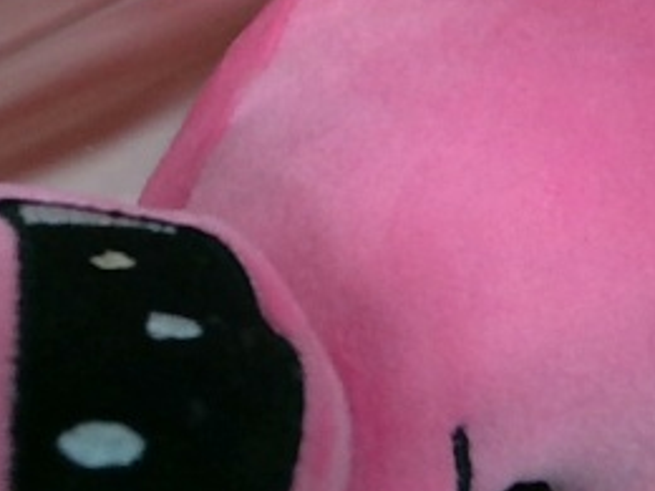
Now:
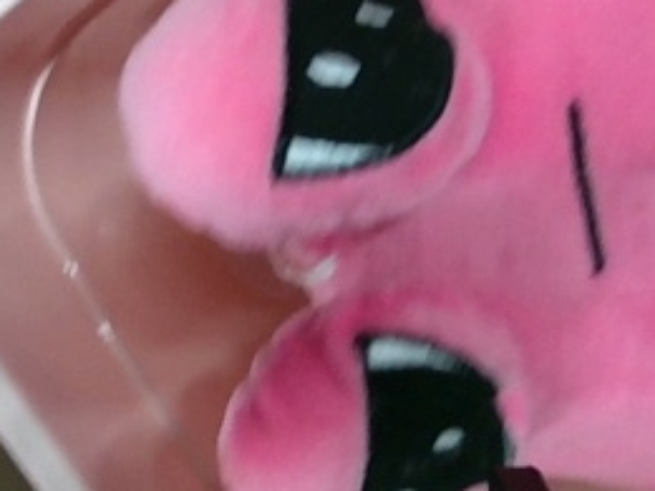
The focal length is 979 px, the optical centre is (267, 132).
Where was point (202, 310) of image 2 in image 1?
out of view
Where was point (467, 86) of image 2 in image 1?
out of view
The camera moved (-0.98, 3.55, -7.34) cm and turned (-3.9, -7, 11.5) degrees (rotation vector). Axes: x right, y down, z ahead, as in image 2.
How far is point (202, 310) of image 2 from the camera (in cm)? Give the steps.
Same point in image 1: out of view, so can't triangulate
Depth by eye ≈ 32.3 cm
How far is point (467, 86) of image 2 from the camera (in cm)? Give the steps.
Same point in image 1: out of view, so can't triangulate
Depth by eye ≈ 17.5 cm
